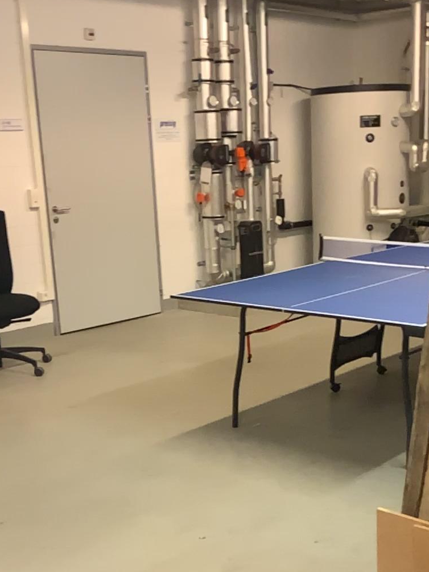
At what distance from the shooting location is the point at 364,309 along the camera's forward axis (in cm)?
428

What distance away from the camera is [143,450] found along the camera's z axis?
454 centimetres

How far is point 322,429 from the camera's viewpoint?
15.6ft

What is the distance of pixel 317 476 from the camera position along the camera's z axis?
409 centimetres

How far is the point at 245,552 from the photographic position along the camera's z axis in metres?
3.34

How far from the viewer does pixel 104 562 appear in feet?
10.9

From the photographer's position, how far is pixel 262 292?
4.72 metres

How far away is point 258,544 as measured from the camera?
11.2 feet
